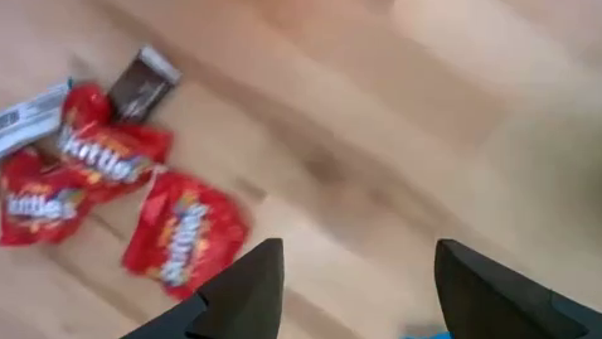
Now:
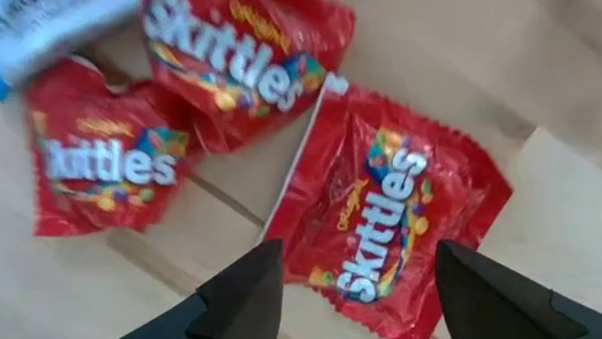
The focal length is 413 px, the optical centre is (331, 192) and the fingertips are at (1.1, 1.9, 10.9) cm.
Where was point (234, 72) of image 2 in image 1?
[100, 164]
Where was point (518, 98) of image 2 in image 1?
[258, 178]
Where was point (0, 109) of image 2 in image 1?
out of view
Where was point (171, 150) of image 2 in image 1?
[74, 200]
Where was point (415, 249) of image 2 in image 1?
[202, 257]
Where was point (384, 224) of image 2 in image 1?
[184, 243]
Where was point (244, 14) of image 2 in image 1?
[104, 137]
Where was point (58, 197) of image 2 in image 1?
[11, 224]
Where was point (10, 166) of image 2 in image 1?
out of view
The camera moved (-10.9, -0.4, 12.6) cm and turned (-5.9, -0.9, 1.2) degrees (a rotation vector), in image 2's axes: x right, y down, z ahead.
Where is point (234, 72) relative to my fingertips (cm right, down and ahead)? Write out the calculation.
In image 1: (100, 164)
Lens distortion: small
With the camera's turn undone = (100, 164) rotated by (5.9, 0.9, -1.2) degrees = (105, 126)
Disparity in x = 105 - 234 = -129 px
Pixels from centre = 105 - 331 = -226 px
Depth = (focal length * move right - pixels from centre * move ahead) / disparity = (413 * (-10.9) - (-226) * 12.6) / (-129) = (-4501.7 - (-2847.6)) / (-129) = -1654.1 / (-129) = 12.8 cm
Right of the camera = (x - centre x) * depth / focal length = (234 - 331) * 12.8 / 413 = -3.0 cm
Down from the camera = (y - centre y) * depth / focal length = (72 - 192) * 12.8 / 413 = -3.7 cm
Offset = (right, down, depth) - fingertips = (-3.0, -3.7, 12.8) - (1.1, 1.9, 10.9) = (-4.1, -5.6, 1.9) cm
Between the fingers? no
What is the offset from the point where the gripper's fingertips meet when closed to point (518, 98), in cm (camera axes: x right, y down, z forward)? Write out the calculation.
In image 1: (258, 178)
Lens distortion: small
With the camera's turn undone = (258, 178) rotated by (5.9, 0.9, -1.2) degrees = (263, 137)
Disparity in x = 263 - 518 = -255 px
Pixels from centre = 263 - 331 = -68 px
Depth = (focal length * move right - pixels from centre * move ahead) / disparity = (413 * (-10.9) - (-68) * 12.6) / (-255) = (-4501.7 - (-856.8)) / (-255) = -3644.9 / (-255) = 14.3 cm
Right of the camera = (x - centre x) * depth / focal length = (518 - 331) * 14.3 / 413 = 6.5 cm
Down from the camera = (y - centre y) * depth / focal length = (98 - 192) * 14.3 / 413 = -3.3 cm
Offset = (right, down, depth) - fingertips = (6.5, -3.3, 14.3) - (1.1, 1.9, 10.9) = (5.4, -5.2, 3.4) cm
Between the fingers? no
